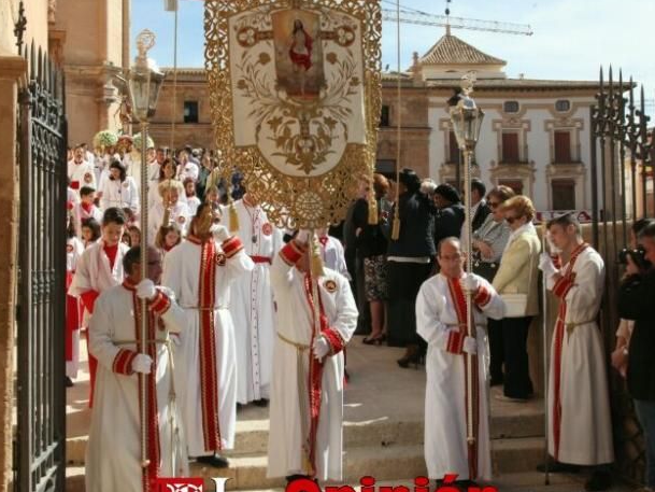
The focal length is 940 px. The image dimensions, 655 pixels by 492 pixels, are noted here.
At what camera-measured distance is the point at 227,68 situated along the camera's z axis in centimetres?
726

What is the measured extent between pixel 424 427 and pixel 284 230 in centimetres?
347

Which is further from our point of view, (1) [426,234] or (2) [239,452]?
(1) [426,234]

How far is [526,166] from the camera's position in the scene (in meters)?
51.8

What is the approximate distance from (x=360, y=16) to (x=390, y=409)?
11.0ft

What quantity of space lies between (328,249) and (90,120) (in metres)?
22.7

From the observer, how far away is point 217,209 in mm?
8601

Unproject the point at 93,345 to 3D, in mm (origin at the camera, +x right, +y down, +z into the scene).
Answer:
(-1509, 636, 6054)

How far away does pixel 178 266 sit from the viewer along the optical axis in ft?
25.5

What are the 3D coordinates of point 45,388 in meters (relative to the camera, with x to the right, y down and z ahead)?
(-1.55, 0.78, 5.16)

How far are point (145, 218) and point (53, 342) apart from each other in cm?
92

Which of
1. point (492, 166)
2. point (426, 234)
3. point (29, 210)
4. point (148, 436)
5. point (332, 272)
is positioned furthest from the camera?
point (492, 166)

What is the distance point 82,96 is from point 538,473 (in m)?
25.5

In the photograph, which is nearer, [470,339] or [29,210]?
[29,210]

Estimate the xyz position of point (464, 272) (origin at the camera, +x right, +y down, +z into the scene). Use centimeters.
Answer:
(109, 21, 761)

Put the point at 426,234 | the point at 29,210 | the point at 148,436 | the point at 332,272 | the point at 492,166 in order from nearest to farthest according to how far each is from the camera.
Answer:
1. the point at 29,210
2. the point at 148,436
3. the point at 332,272
4. the point at 426,234
5. the point at 492,166

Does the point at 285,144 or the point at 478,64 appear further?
the point at 478,64

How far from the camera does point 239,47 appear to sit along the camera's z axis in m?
7.26

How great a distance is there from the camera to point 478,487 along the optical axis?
7021mm

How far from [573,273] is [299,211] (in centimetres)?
209

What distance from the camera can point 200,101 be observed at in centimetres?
4566

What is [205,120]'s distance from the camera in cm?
4557

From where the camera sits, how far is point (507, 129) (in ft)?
169
